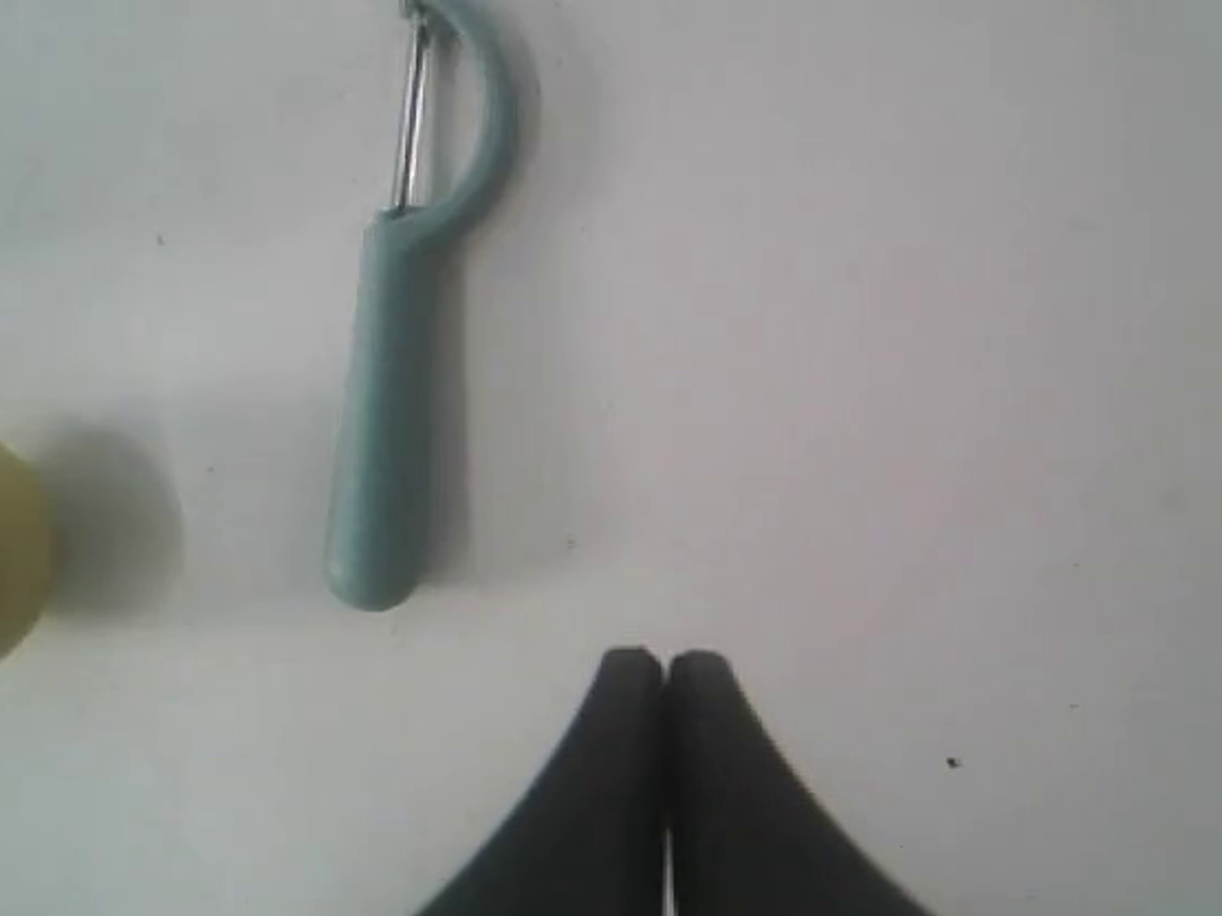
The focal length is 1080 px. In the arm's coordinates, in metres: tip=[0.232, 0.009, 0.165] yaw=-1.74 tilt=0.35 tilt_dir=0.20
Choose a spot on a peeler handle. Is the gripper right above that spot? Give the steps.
Peeler handle: at (379, 516)
Where the gripper would land: (729, 590)
Error right in the picture ≈ -0.086 m
Error up in the picture ≈ 0.018 m
Picture right, in the arm's axes = (cos(yaw), sin(yaw)) = (cos(-1.74), sin(-1.74)) = (-0.168, -0.986)
Picture up, in the arm's axes = (-sin(yaw), cos(yaw)) = (0.986, -0.168)
Move = error right × picture right + error up × picture up = -0.086 × (-0.168, -0.986) + 0.018 × (0.986, -0.168) = (0.032, 0.082) m
Goal = tip + move = (0.232, 0.009) + (0.032, 0.082) = (0.264, 0.091) m
Length of the move = √(0.032² + 0.082²) = 0.088 m
Lined up (within 0.02 m)? 0.088 ≥ 0.02, so no
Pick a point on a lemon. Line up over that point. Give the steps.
Lemon: at (3, 533)
Where the gripper would land: (729, 590)
Error right in the picture ≈ -0.170 m
Error up in the picture ≈ 0.013 m
Picture right, in the arm's axes = (cos(yaw), sin(yaw)) = (cos(-1.74), sin(-1.74)) = (-0.168, -0.986)
Picture up, in the arm's axes = (-sin(yaw), cos(yaw)) = (0.986, -0.168)
Move = error right × picture right + error up × picture up = -0.170 × (-0.168, -0.986) + 0.013 × (0.986, -0.168) = (0.041, 0.165) m
Goal = tip + move = (0.232, 0.009) + (0.041, 0.165) = (0.273, 0.174) m
Length of the move = √(0.041² + 0.165²) = 0.170 m
Already lined up (within 0.02 m)? 0.170 ≥ 0.02, so no
